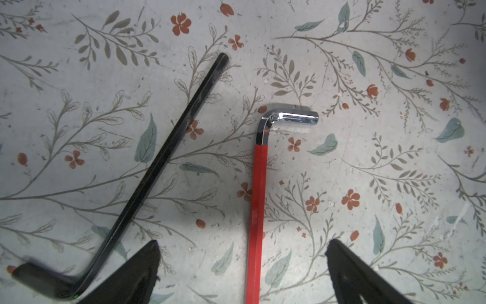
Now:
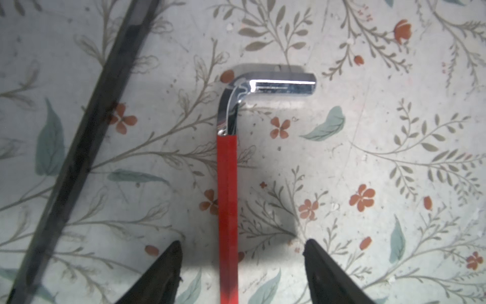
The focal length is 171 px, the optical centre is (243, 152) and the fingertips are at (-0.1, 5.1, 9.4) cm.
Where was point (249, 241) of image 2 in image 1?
[269, 224]
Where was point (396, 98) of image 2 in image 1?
[371, 131]
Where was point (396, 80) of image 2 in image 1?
[370, 120]
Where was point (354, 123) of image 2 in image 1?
[343, 146]
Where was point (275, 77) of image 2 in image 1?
[293, 112]
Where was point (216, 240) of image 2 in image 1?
[246, 220]
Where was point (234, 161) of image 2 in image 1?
[265, 164]
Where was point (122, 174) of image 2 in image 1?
[189, 165]
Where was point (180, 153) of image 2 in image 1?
[228, 155]
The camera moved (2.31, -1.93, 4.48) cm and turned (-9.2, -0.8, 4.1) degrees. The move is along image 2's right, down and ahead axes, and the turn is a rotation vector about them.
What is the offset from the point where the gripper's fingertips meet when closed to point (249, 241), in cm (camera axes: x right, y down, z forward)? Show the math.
In image 1: (269, 224)
Lens distortion: small
With the camera's turn undone = (269, 224) rotated by (9.2, 0.8, -4.1) degrees = (274, 192)
Parallax in y = 192 - 241 = -49 px
Pixels from centre = 192 - 152 = 40 px
Depth = (focal length · move down - pixels from centre · move ahead) / parallax = (171 · (-1.93) - 40 · 4.48) / (-49) = (-330.03 - 179.2) / (-49) = -509.23 / (-49) = 10.4 cm
Right of the camera ≈ 0.4 cm
Down from the camera ≈ 5.1 cm
From the fingertips = (right, down, depth) - fingertips = (0.4, 5.1, 10.4) - (-0.1, 5.1, 9.4) = (0.5, 0.0, 1.0) cm
Would closing now pinch that exact spot? maybe
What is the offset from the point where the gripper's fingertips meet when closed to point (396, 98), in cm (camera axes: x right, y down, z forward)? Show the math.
In image 1: (371, 131)
Lens distortion: small
With the camera's turn undone = (371, 131) rotated by (9.2, 0.8, -4.1) degrees = (377, 92)
Parallax in x = 377 - 396 = -19 px
Pixels from centre = 377 - 243 = 134 px
Depth = (focal length · move right - pixels from centre · move ahead) / parallax = (171 · 2.31 - 134 · 4.48) / (-19) = (395.01 - 600.32) / (-19) = -205.31 / (-19) = 10.8 cm
Right of the camera ≈ 9.7 cm
Down from the camera ≈ -3.2 cm
From the fingertips = (right, down, depth) - fingertips = (9.7, -3.2, 10.8) - (-0.1, 5.1, 9.4) = (9.8, -8.3, 1.4) cm
Would closing now pinch that exact spot? no
